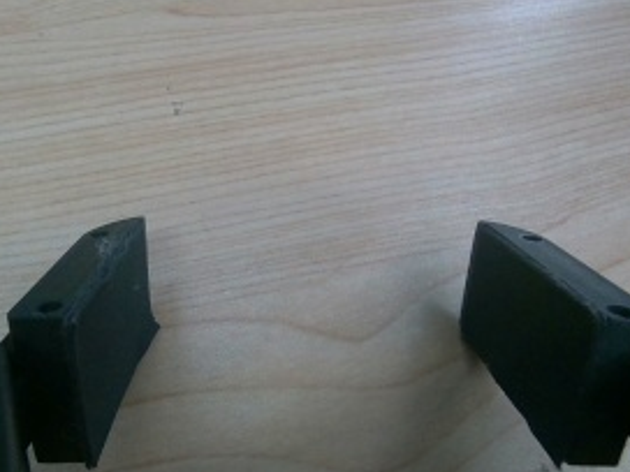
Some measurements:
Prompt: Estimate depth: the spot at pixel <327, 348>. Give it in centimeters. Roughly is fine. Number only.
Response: 10

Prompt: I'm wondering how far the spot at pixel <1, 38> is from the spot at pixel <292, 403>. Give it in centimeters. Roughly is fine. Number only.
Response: 13

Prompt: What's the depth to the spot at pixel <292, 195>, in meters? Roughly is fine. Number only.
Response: 0.12

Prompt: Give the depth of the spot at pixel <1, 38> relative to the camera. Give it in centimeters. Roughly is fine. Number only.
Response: 14

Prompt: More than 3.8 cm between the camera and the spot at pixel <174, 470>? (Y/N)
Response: Y

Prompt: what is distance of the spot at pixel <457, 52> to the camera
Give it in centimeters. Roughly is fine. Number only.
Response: 15

